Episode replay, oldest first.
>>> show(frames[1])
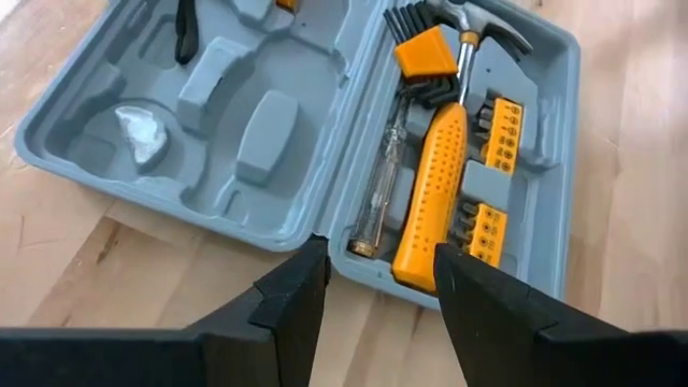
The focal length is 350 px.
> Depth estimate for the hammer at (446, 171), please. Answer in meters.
About 0.187 m.
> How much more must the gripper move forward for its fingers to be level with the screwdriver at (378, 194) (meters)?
About 0.073 m.
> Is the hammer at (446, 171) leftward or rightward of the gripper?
Right.
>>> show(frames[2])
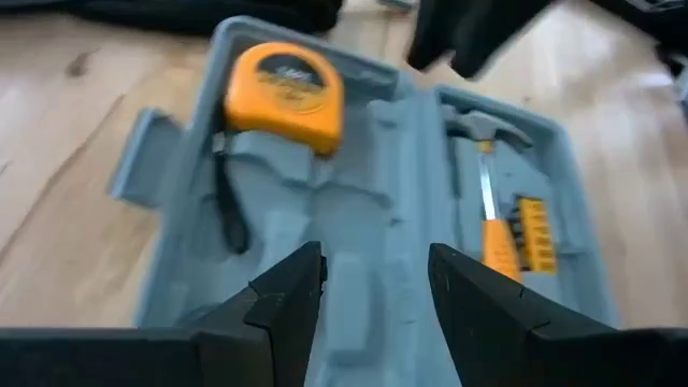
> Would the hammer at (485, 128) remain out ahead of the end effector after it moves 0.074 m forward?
Yes.
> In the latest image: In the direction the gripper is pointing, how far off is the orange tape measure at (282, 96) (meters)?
About 0.097 m.
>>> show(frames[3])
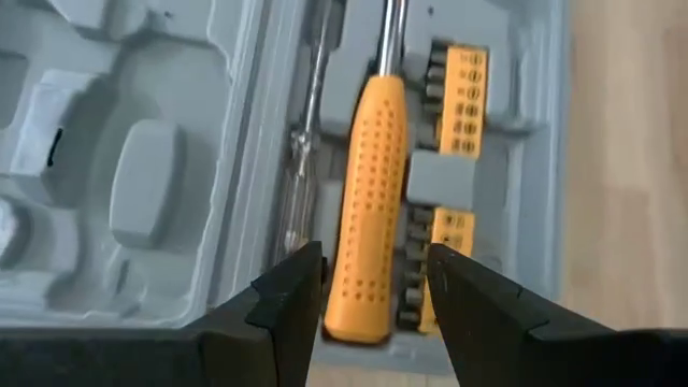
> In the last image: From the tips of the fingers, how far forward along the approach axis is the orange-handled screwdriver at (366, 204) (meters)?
About 0.031 m.
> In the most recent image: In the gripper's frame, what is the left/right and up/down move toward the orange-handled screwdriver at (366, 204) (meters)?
Left: 0.003 m, up: 0.006 m.
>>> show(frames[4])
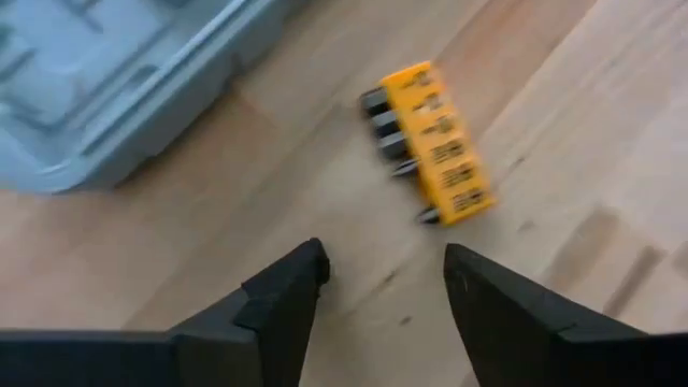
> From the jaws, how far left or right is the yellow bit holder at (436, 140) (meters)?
Right: 0.017 m.
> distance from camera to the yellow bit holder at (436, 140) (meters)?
About 0.105 m.
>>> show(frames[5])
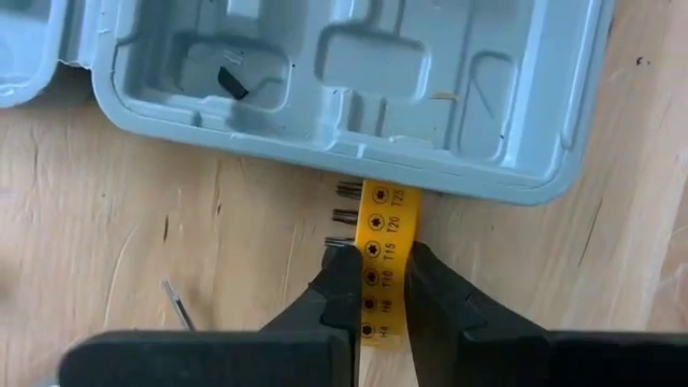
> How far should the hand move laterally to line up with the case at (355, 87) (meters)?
Left: 0.008 m.
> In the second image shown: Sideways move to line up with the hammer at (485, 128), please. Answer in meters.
Right: 0.087 m.
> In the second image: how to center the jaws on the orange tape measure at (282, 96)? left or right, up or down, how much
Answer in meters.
Left: 0.045 m, up: 0.042 m.
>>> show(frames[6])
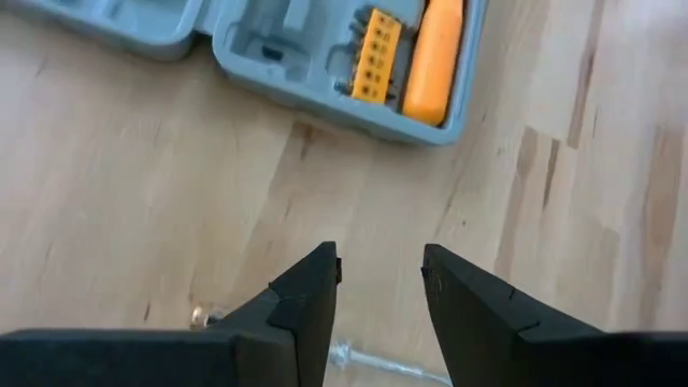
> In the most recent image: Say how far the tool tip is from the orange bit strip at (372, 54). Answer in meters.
About 0.105 m.
